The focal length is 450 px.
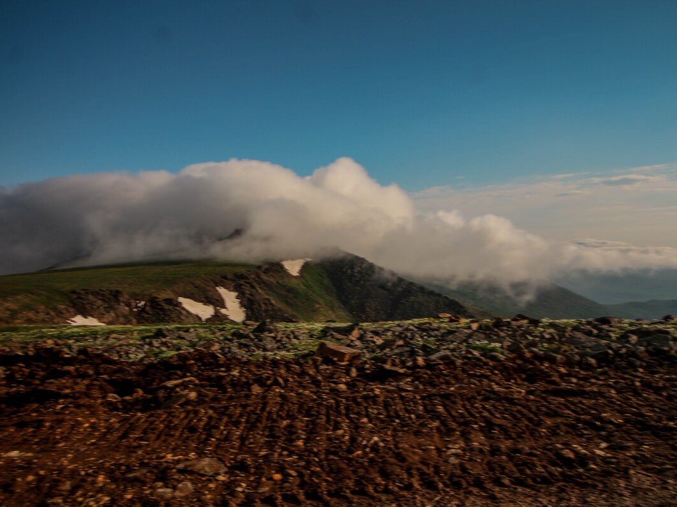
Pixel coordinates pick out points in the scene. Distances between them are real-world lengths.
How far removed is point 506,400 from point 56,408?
38.4 feet

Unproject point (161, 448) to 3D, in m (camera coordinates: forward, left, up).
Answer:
(9.84, 3.82, -4.23)

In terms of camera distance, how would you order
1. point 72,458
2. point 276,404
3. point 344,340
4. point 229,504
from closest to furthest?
point 229,504 → point 72,458 → point 276,404 → point 344,340

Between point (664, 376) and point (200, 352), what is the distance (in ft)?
52.3

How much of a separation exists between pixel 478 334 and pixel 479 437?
1110cm

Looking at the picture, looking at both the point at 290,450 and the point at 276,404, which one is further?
the point at 276,404

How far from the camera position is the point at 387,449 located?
969 centimetres

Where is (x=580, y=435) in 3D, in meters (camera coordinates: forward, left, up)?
(10.15, -5.49, -4.15)

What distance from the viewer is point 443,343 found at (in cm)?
1952

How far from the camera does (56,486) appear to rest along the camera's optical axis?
815cm

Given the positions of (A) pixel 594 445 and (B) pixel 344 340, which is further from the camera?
(B) pixel 344 340

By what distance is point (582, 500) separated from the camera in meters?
7.75

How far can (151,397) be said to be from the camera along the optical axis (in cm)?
1256

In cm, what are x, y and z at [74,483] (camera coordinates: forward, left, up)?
(831, 479, -420)

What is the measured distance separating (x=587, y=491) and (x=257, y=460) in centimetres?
625

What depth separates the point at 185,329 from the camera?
84.4 ft

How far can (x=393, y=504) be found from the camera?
7723 millimetres

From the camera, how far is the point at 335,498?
7987 millimetres

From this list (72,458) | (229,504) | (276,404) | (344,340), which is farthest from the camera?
(344,340)

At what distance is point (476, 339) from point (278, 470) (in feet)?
43.2

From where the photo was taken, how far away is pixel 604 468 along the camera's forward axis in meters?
8.76

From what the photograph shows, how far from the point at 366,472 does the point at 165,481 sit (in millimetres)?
3756

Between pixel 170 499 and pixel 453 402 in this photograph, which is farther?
pixel 453 402
